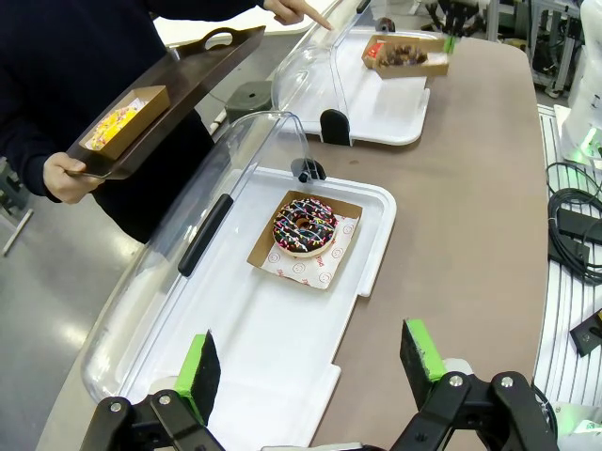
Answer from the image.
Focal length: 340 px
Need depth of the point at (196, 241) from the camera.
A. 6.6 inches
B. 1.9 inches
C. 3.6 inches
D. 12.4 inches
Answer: D
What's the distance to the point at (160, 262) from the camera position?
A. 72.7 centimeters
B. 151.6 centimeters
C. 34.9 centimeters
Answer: C
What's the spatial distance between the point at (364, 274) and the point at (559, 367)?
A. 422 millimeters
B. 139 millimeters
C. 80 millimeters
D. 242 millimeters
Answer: A
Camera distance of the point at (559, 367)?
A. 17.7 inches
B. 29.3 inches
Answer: A
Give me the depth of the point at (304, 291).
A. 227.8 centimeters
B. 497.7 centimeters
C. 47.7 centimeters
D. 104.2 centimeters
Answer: C
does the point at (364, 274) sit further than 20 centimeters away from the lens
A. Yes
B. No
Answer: A
